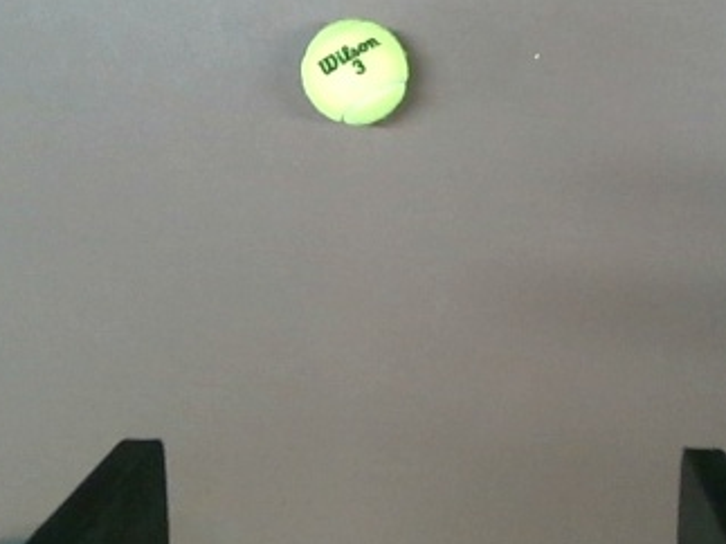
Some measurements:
Estimate how much forward motion is left before the fingertips draw even with the ball. Give it in centimetres. No need to be exact.
Answer: Around 39 cm
how much sideways and how much vertical for the gripper to target the ball
Give it in centimetres. No need to be exact.
Answer: Left by 7 cm; up by 9 cm
